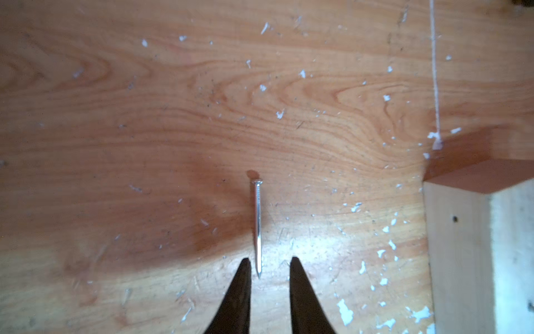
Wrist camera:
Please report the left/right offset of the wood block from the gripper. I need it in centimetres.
12.5 cm to the right

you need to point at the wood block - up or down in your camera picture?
up

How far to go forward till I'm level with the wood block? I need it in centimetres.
~2.8 cm

